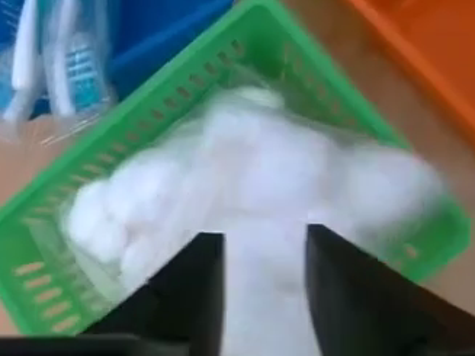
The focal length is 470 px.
**Cropping away the half of the image without the thin blue-and-white sticks @ x=48, y=15, which half would be kept, left or right?**
left

**From the camera's view, the thin blue-and-white sticks @ x=48, y=15 is on which side of the white lumpy packets @ x=244, y=189: right or left?**
left

**For the green bin @ x=37, y=269 to come late in a sideways sweep across the picture, which side should the sweep start on, right or left?**
right

